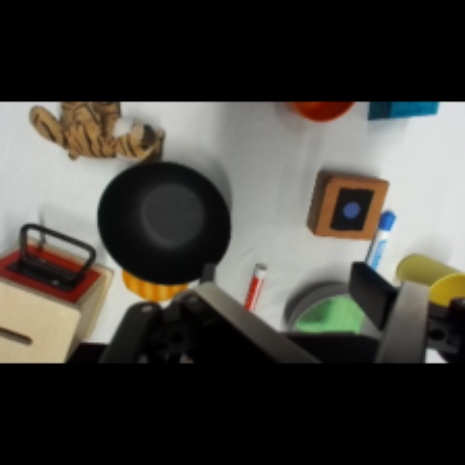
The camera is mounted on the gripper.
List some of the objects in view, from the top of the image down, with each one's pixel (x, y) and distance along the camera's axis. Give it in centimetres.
tiger plush toy: [92, 129]; 29.0 cm
brown wooden box: [329, 185]; 33.8 cm
black bowl: [162, 223]; 39.5 cm
blue marker: [374, 258]; 40.6 cm
red marker: [260, 272]; 41.5 cm
yellow cup: [445, 283]; 41.4 cm
orange striped object: [156, 293]; 41.8 cm
wooden toy toaster: [52, 299]; 33.7 cm
green bowl: [331, 308]; 44.0 cm
brown wooden box: [36, 326]; 34.6 cm

